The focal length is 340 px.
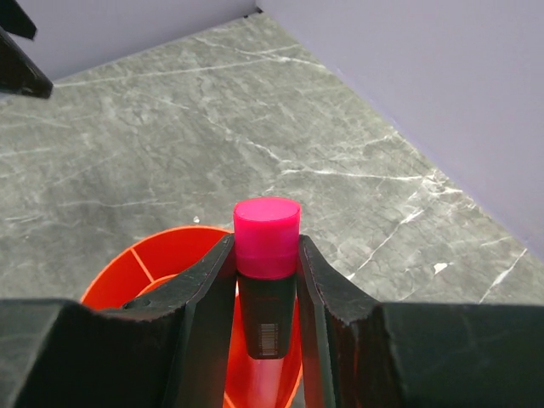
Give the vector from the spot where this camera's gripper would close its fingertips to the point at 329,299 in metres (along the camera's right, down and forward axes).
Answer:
(0.017, 0.005, -0.070)

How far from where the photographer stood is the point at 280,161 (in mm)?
402

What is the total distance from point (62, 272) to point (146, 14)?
42.9 cm

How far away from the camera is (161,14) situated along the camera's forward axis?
551 millimetres

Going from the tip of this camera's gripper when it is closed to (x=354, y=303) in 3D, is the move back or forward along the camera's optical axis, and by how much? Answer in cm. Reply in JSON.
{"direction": "back", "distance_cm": 7.3}

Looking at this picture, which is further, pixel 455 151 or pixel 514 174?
pixel 455 151

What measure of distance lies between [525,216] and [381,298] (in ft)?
0.555

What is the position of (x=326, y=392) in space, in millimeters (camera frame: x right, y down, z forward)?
(9, 34, 60)

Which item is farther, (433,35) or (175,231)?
(433,35)

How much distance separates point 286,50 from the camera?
52.3 cm

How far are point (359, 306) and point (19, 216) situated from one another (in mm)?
421

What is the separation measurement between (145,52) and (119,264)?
0.419 metres

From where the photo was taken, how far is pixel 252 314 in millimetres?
137

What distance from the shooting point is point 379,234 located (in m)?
0.349

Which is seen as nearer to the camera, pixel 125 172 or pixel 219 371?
pixel 219 371

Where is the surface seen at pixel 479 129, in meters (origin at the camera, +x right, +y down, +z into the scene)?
(0.203, -0.073, 0.333)

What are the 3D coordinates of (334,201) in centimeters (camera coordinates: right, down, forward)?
(6.2, -0.1, 37.2)

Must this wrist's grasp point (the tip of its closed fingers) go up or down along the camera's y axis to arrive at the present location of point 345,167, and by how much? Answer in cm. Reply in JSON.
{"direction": "up", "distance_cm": 6.0}

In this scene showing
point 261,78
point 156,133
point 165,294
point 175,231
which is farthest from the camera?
point 261,78

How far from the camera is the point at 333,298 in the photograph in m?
0.079

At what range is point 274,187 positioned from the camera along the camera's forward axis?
1.253 feet

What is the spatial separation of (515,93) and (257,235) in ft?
0.955

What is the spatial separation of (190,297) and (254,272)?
4.8 cm

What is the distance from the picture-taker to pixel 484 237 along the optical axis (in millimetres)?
345

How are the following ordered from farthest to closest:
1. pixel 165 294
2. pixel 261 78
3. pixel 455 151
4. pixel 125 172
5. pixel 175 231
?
pixel 261 78, pixel 125 172, pixel 455 151, pixel 175 231, pixel 165 294

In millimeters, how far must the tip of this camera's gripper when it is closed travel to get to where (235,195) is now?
233

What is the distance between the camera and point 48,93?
23.0cm
